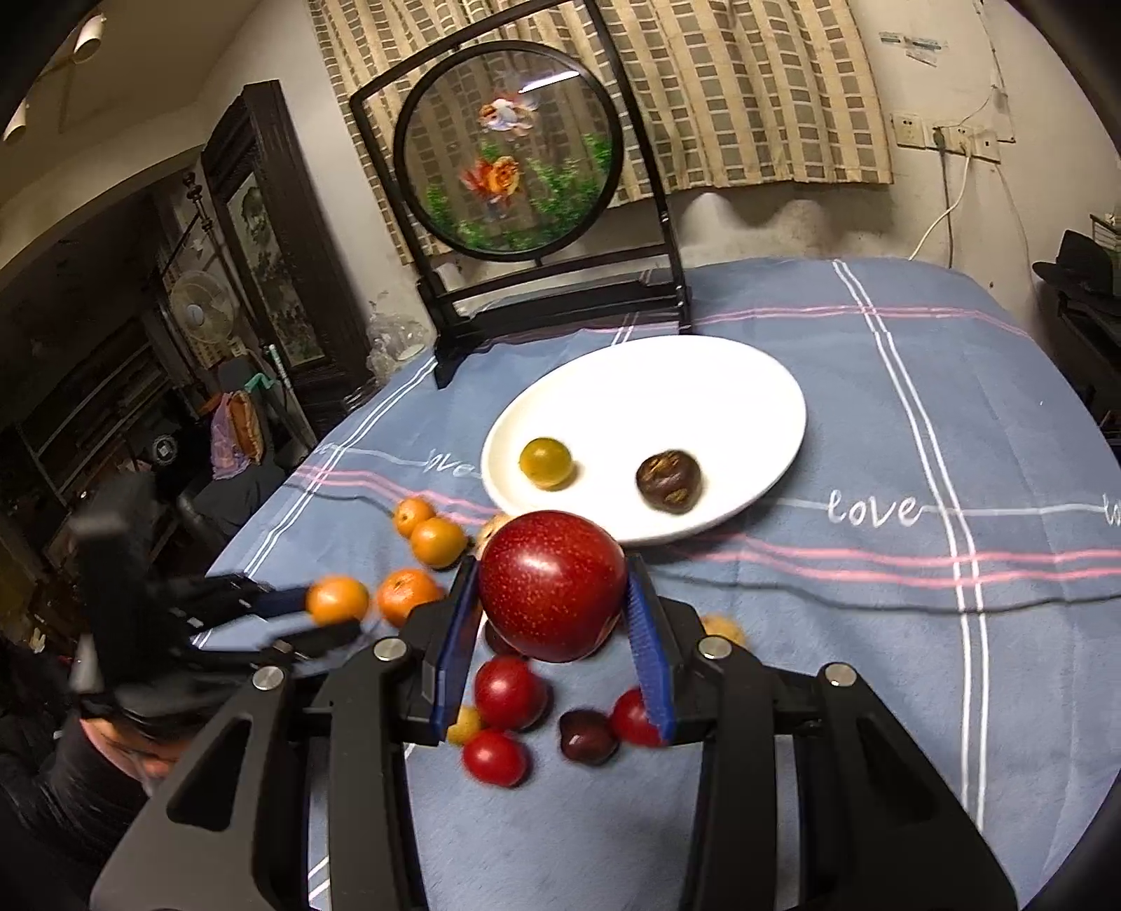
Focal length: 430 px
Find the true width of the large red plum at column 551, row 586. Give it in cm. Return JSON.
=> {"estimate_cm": 4.1}
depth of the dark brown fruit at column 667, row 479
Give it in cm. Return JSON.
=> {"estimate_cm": 26.8}
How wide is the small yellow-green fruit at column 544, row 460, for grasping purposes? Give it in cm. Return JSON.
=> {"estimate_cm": 4.1}
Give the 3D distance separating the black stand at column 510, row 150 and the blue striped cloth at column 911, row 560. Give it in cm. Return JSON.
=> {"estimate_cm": 55.5}
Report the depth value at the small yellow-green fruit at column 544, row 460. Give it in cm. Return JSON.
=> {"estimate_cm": 31.4}
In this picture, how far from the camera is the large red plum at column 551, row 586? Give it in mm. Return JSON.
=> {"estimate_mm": 105}
